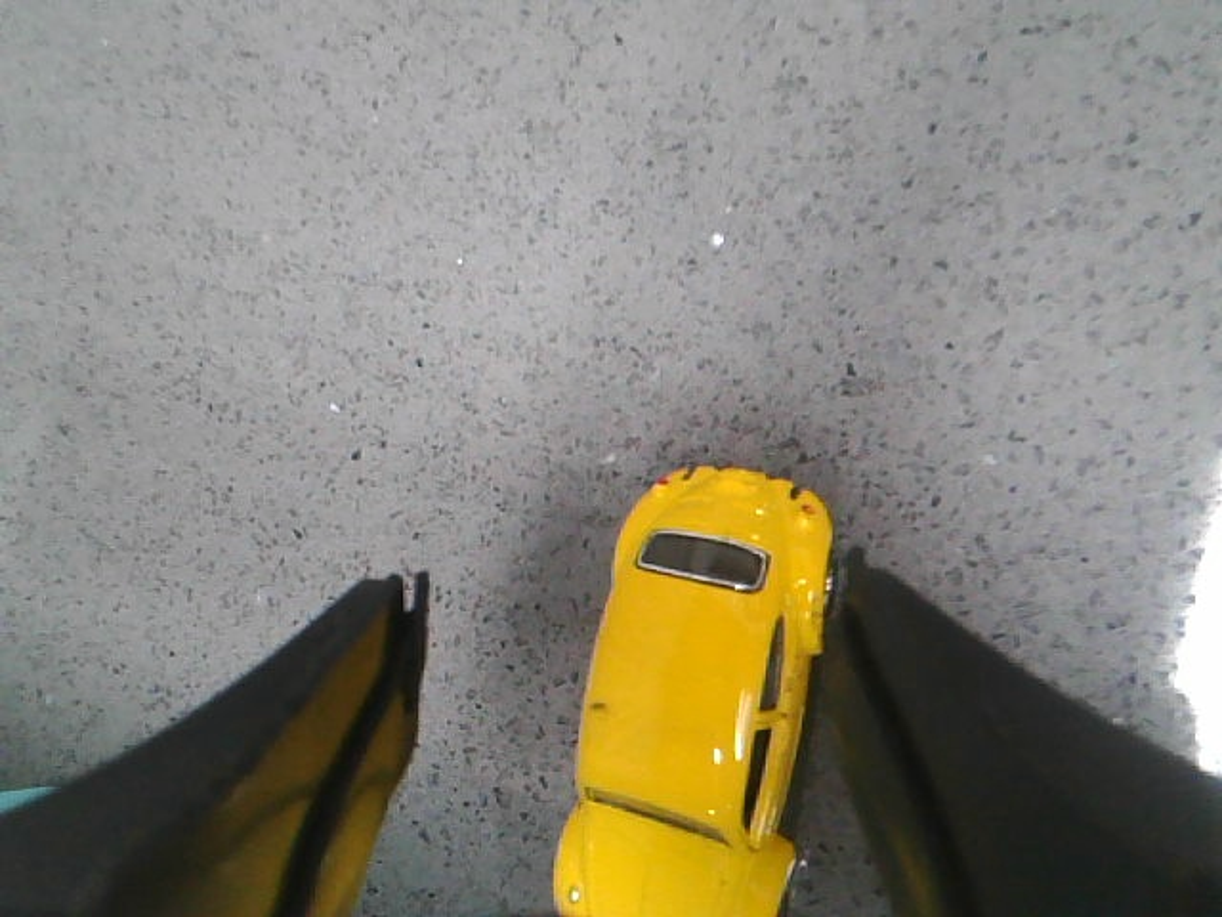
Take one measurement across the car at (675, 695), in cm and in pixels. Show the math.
Real size ~ 4.5 cm
Edge pixels: (587, 683), (802, 713)
Apparent size = sqrt((802 - 587)**2 + (713 - 683)**2) = 217 px
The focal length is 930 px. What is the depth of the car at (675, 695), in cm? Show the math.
Depth = focal length * real size / apparent size = 930 * 4.5 / 217 = 19.3 cm
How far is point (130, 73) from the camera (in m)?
0.329
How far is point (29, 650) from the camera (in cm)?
30.0
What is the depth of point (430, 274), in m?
0.267
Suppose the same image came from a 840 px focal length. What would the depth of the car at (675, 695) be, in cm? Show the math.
Depth = focal length * real size / apparent size = 840 * 4.5 / 217 = 17.4 cm
